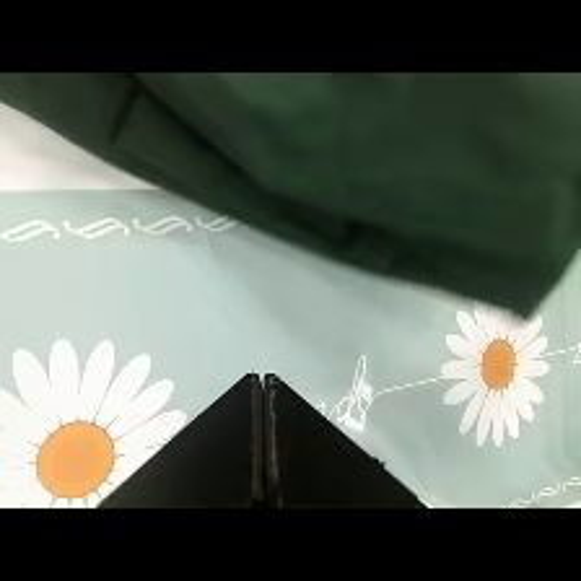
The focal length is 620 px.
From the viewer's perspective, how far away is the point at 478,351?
0.457 metres

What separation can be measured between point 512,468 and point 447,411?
88 millimetres

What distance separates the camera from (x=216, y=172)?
0.325m

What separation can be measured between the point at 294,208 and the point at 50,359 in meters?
0.149

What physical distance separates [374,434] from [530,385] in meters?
0.161

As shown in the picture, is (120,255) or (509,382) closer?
(120,255)

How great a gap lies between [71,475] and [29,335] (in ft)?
0.237

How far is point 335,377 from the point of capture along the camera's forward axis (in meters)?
0.389

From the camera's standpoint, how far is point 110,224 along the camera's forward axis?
312 millimetres

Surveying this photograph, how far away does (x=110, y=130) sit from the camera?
0.304m

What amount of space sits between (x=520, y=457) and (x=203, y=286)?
0.993 ft

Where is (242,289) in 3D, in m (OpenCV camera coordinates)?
(-0.016, -0.006, 0.353)

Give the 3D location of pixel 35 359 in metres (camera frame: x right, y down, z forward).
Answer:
(-0.112, 0.028, 0.296)

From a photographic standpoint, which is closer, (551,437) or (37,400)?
(37,400)

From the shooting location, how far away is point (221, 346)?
34.7 cm

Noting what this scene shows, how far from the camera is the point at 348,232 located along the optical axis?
1.172ft

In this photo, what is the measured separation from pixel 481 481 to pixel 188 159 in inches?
12.63

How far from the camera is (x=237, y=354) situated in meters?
0.353

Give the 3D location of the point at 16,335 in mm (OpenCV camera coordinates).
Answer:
(-119, 17, 291)

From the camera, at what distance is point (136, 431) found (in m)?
0.322

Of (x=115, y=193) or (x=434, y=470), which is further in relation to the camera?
(x=434, y=470)
